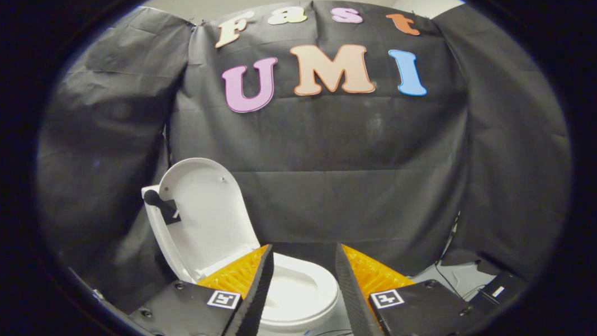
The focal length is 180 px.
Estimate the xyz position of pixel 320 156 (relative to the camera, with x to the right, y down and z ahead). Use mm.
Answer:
(94, -57, 797)

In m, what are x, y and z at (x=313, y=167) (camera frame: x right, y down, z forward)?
(0.068, -0.003, 0.810)

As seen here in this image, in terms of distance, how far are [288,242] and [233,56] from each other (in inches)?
46.26

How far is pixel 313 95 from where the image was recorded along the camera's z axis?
740 millimetres

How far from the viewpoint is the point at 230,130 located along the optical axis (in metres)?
0.84

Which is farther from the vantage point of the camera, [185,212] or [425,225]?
[425,225]

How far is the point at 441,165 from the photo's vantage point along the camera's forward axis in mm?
722

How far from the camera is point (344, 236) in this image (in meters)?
0.83

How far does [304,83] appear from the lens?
2.388ft

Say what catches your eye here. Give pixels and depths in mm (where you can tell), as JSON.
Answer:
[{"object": "dark box", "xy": [498, 290]}, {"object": "black cloth wall", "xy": [350, 193], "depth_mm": 801}, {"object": "toilet lid", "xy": [204, 215], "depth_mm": 575}, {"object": "pale floor", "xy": [450, 277]}]

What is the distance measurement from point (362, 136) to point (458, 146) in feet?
1.88

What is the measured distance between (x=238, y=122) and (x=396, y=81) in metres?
0.77

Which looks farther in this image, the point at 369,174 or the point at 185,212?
the point at 369,174

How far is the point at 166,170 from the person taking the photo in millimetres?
777

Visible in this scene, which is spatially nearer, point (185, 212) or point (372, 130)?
point (185, 212)

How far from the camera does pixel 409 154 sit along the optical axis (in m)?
0.74

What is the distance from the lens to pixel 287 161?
82.3 cm

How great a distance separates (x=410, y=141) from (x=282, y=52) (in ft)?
2.55
